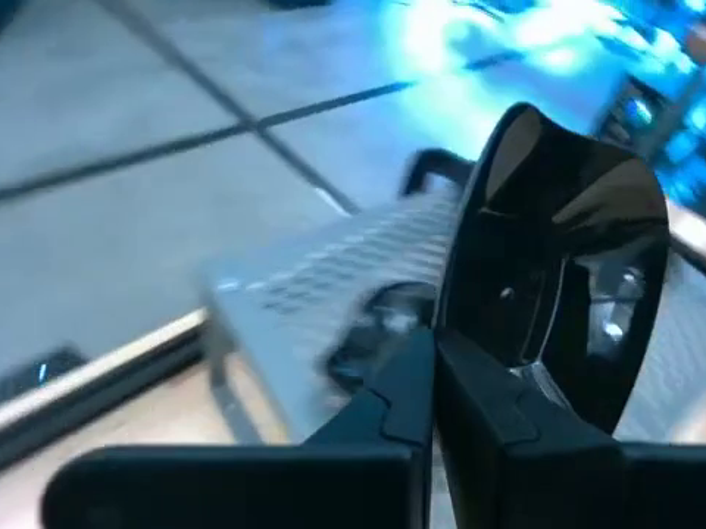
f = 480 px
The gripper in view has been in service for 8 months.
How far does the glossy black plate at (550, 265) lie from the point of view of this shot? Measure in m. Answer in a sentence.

The picture puts the glossy black plate at (550, 265) at a depth of 0.15m.

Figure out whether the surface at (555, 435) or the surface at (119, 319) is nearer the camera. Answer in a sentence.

Between the surface at (119, 319) and the surface at (555, 435), the lens is nearest to the surface at (555, 435).

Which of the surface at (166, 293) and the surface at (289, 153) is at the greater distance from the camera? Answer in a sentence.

Looking at the surface at (166, 293) and the surface at (289, 153), the one further back is the surface at (289, 153).

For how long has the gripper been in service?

8 months

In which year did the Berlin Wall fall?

The Berlin Wall fell in 1989.

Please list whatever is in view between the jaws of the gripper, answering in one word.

Dish

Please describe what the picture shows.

A black gripper holds a glossy black dish above a blurred, grey, perforated stand, with a grey surface crossed by dark lines and a bright blue glow behind it.

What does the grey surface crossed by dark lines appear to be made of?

It appears to be made of ceramic or stone tiles.

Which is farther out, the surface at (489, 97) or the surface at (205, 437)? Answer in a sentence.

Looking at the surface at (489, 97) and the surface at (205, 437), the one further back is the surface at (489, 97).

